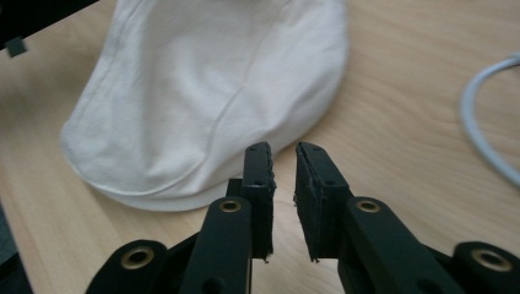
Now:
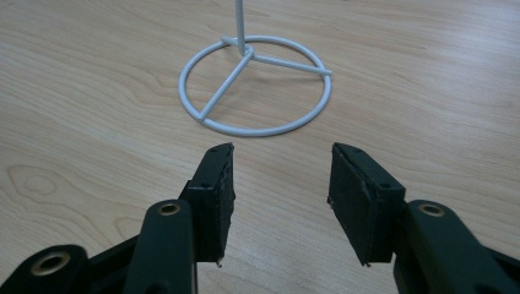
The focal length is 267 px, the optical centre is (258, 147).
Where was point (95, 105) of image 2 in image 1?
[349, 133]
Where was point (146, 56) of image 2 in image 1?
[396, 71]
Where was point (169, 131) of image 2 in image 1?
[472, 196]
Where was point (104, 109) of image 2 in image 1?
[364, 141]
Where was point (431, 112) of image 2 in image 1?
out of view
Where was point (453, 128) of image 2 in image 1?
out of view
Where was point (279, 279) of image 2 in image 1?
out of view
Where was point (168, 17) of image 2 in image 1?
[408, 17]
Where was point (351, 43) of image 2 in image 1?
out of view
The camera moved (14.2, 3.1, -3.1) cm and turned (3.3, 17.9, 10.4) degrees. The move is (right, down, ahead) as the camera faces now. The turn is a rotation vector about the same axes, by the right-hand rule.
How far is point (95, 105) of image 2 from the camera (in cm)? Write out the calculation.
In image 1: (349, 133)
Lens distortion: small
Without the rotation = (349, 133) rotated by (-3.3, -17.9, -10.4) degrees = (260, 141)
Parallax in x = 260 - 95 = 165 px
Pixels from centre = 260 - 258 = 2 px
Depth = (focal length * move right - pixels from centre * move ahead) / parallax = (267 * 14.2 - 2 * (-3.1)) / 165 = (3791.4 - (-6.2)) / 165 = 3797.6 / 165 = 23.0 cm
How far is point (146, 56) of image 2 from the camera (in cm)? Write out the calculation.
In image 1: (396, 71)
Lens distortion: small
Without the rotation = (396, 71) rotated by (-3.3, -17.9, -10.4) degrees = (289, 80)
Parallax in x = 289 - 146 = 143 px
Pixels from centre = 289 - 258 = 31 px
Depth = (focal length * move right - pixels from centre * move ahead) / parallax = (267 * 14.2 - 31 * (-3.1)) / 143 = (3791.4 - (-96.1)) / 143 = 3887.5 / 143 = 27.2 cm
